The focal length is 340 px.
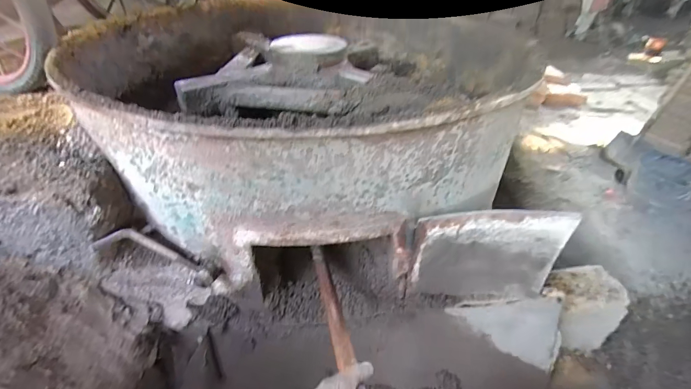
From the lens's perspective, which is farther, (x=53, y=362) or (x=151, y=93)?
(x=151, y=93)

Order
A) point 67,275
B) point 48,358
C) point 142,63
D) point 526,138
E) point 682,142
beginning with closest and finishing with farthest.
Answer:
point 48,358 < point 67,275 < point 142,63 < point 682,142 < point 526,138

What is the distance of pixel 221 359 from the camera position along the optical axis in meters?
0.97

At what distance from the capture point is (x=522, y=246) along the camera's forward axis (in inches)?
35.20

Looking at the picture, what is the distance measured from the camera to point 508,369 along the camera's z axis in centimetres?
111.5

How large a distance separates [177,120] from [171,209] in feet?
0.84

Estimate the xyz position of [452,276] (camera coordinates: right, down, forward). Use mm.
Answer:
(298, 229, 959)

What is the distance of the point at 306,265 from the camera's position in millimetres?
1016

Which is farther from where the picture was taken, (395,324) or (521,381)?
(521,381)

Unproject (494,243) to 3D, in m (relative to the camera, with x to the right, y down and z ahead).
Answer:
(0.386, 0.127, 0.895)

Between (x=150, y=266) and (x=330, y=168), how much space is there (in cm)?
53.8

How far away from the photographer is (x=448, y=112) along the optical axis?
665 mm

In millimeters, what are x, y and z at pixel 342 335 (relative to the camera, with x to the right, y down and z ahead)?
(-6, 289, 706)

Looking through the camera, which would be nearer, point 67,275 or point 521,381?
point 67,275

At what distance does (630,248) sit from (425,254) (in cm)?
142.4

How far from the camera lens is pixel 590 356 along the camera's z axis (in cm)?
126.0

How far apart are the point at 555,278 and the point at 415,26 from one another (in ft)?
3.90

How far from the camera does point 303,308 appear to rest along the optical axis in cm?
94.7

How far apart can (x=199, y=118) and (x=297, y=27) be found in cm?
127.9

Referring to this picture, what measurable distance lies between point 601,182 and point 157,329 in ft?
7.41

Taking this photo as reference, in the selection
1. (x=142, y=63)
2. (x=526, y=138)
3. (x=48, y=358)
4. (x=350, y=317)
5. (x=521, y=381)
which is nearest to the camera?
(x=48, y=358)

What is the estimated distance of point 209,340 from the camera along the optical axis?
945mm

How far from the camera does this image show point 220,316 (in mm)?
934
